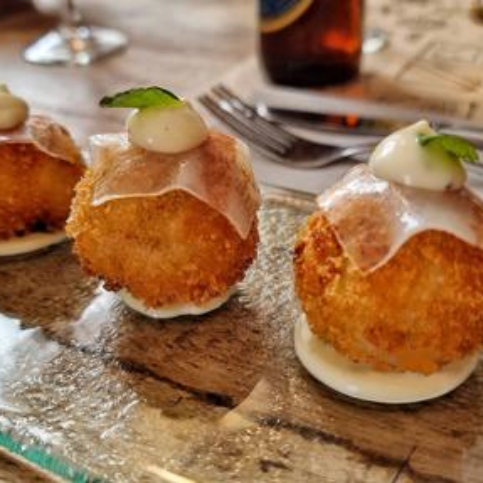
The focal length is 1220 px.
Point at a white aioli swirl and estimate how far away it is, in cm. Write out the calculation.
Pixel: (416, 162)
Opposite edges: (376, 148), (465, 179)
Span in pixels = √((465 − 376)² + (179 − 148)²) = 94 px
Real span ≈ 2.0 cm
Depth = focal length × real span ÷ span in pixels = 1220 × 2.0 ÷ 94 = 26.0 cm
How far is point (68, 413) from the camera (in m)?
0.254
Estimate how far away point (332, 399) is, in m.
0.256
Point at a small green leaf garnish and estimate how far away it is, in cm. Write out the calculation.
Pixel: (142, 98)
Opposite edges: (101, 100), (179, 98)
Span in pixels = √((179 − 101)² + (100 − 98)²) = 78 px
Real span ≈ 1.8 cm
Depth = focal length × real span ÷ span in pixels = 1220 × 1.8 ÷ 78 = 28.2 cm
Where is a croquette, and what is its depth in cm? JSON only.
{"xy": [403, 298], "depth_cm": 25.3}
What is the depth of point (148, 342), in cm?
27.9
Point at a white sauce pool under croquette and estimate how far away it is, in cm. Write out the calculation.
Pixel: (372, 377)
Opposite edges: (298, 357), (460, 384)
Span in pixels = √((460 − 298)² + (384 − 357)²) = 164 px
Real span ≈ 3.5 cm
Depth = focal length × real span ÷ span in pixels = 1220 × 3.5 ÷ 164 = 26.0 cm
